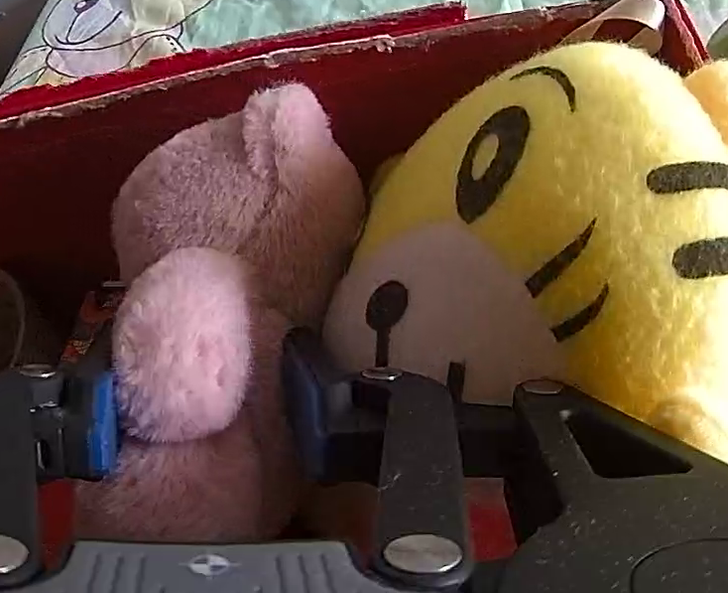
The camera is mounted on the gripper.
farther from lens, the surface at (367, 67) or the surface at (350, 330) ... the surface at (367, 67)
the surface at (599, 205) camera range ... 0.107 metres
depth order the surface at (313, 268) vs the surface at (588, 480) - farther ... the surface at (313, 268)
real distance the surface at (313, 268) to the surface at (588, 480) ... 0.078 metres
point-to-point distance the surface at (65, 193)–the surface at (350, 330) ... 0.132 metres
